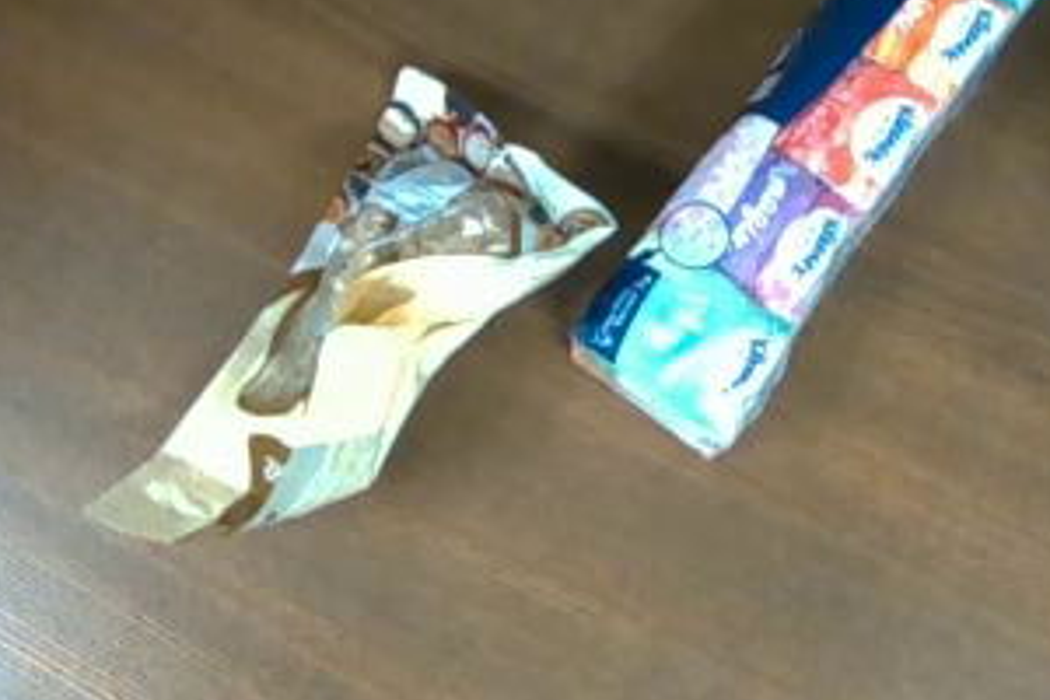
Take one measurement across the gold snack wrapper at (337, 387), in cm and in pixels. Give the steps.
Actual size: about 17.8 cm
Edges: (236, 530), (513, 143)
Size in the image = sqrt((513 - 236)^2 + (530 - 143)^2) = 476 px
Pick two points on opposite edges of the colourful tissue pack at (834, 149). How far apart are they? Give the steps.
Actual size: about 6.8 cm
Edges: (752, 94), (898, 192)
Size in the image = sqrt((898 - 752)^2 + (192 - 94)^2) = 176 px
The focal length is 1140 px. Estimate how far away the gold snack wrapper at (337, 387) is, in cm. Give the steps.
Depth = focal length * actual size / size in the image = 1140 * 17.8 / 476 = 42.6 cm
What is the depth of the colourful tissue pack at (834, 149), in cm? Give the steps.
Depth = focal length * actual size / size in the image = 1140 * 6.8 / 176 = 44.0 cm
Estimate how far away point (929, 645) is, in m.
0.458
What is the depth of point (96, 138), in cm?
48.9
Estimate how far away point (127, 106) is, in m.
0.493
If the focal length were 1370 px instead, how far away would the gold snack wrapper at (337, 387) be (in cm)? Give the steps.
Depth = focal length * actual size / size in the image = 1370 * 17.8 / 476 = 51.2 cm
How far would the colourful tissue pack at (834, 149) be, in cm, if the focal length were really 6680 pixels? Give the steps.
Depth = focal length * actual size / size in the image = 6680 * 6.8 / 176 = 258.1 cm
